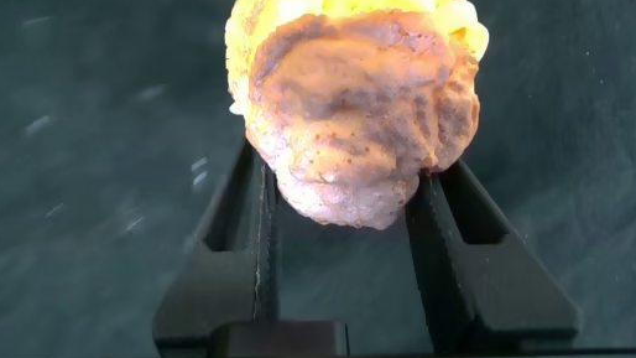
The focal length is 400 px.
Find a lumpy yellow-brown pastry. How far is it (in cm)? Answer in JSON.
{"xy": [358, 39], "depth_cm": 7.0}
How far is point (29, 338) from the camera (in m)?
0.142
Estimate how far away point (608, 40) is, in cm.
20.7
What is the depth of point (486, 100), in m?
0.189
